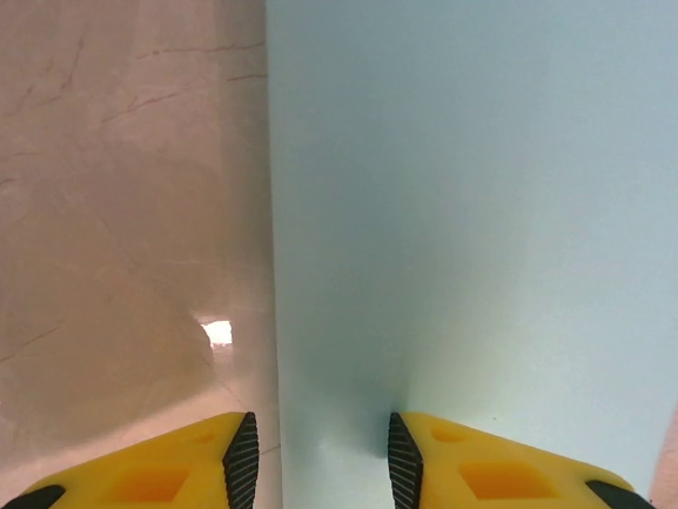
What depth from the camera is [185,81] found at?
7.4 centimetres

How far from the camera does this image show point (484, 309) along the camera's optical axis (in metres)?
0.138

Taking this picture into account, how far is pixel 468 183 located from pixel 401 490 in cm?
7.2

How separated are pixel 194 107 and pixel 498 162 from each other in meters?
0.077

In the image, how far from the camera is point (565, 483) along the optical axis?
6.2 centimetres

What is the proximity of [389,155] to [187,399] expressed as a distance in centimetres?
6.8

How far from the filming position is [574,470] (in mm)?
65

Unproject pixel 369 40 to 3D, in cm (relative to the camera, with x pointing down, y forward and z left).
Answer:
(-4.0, 8.7, -0.6)

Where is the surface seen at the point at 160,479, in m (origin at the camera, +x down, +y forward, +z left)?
(0.034, 0.067, 0.027)

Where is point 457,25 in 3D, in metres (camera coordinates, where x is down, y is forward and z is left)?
(-0.047, 0.096, -0.024)

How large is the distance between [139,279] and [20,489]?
0.048 metres

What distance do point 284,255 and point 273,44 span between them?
4.0 cm

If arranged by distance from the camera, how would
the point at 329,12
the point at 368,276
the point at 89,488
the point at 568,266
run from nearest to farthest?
the point at 89,488, the point at 329,12, the point at 368,276, the point at 568,266

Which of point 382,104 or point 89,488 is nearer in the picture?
point 89,488

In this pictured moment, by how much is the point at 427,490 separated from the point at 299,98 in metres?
0.068

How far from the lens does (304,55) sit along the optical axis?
0.082 metres

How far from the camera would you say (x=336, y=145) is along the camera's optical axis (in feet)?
0.302

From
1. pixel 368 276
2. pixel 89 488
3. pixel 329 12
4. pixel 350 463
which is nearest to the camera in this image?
pixel 89 488

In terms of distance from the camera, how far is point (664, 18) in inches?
5.01

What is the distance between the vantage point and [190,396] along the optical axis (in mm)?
98

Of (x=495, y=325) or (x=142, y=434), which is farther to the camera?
(x=495, y=325)

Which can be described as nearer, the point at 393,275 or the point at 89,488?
the point at 89,488

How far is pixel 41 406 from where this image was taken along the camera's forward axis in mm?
81
